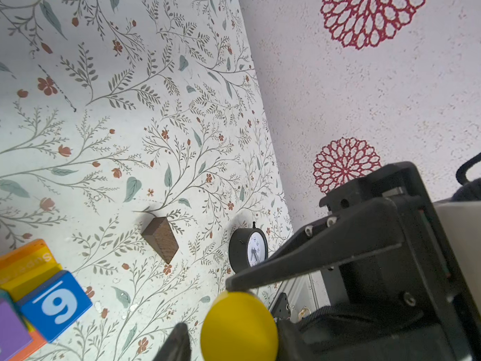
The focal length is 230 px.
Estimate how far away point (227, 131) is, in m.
0.48
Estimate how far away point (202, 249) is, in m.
0.39
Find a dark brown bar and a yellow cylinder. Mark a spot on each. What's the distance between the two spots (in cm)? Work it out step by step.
Dark brown bar: at (161, 239), depth ≈ 30.3 cm
Yellow cylinder: at (239, 339), depth ≈ 8.8 cm
Offset in the image plane ≈ 9.8 cm
Depth offset = 30.3 - 8.8 = 21.5 cm
Straight-line distance = sqrt(offset in the image plane^2 + depth offset^2) = sqrt(9.8^2 + 21.5^2) = 23.6 cm
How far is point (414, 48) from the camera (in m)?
0.48
